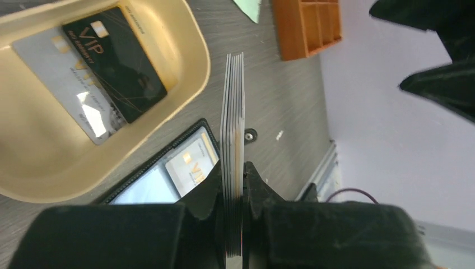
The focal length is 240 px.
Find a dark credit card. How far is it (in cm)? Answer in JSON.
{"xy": [101, 35], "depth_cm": 19.0}
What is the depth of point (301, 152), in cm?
53.6
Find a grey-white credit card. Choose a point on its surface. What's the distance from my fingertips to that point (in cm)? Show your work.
Where the fingertips would meet: at (233, 165), depth ≈ 14.9 cm
Grey-white credit card: at (48, 55), depth ≈ 16.7 cm
Ahead = object depth - fingertip depth = 16.7 - 14.9 = 1.8 cm
Right of the fingertips ≈ -12.9 cm
Down from the fingertips ≈ -7.4 cm
Straight-line distance = √(ahead² + right² + down²) = √(1.8² + (-12.9)² + (-7.4)²) = 15.0 cm
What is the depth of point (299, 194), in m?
0.536
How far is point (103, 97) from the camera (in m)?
0.196
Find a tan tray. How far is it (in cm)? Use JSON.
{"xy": [55, 165], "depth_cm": 17.5}
